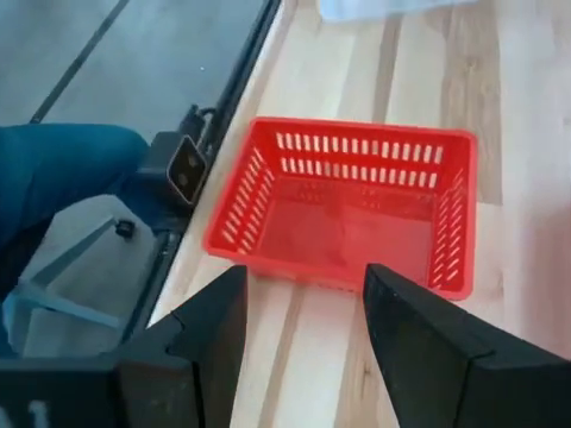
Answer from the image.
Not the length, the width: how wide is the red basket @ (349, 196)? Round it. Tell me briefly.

15 cm

